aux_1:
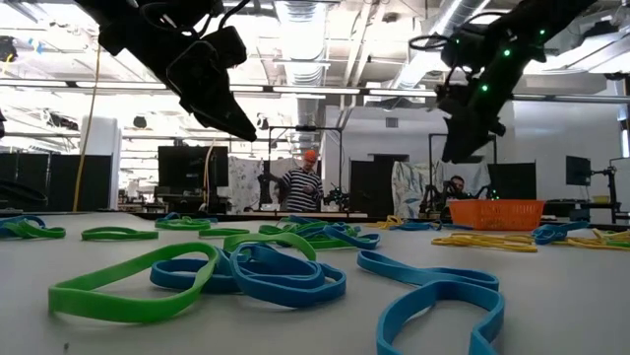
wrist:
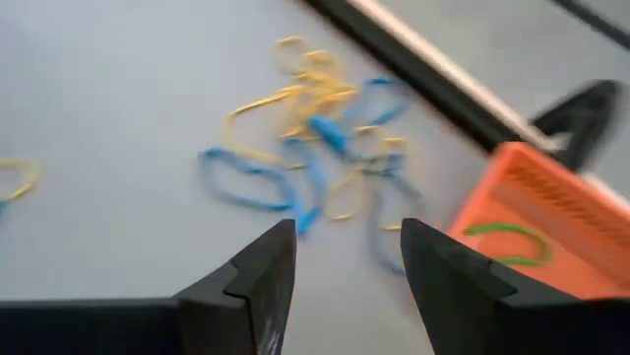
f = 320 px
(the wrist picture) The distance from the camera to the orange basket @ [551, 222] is 8.9 inches.
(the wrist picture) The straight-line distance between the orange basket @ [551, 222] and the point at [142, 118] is 12.5 inches.
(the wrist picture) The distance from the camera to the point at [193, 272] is 8.8 inches.
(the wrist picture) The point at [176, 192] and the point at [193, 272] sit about 2.4 inches from each other.
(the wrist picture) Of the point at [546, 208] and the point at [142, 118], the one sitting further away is the point at [142, 118].
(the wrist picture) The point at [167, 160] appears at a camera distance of 9.7 inches.
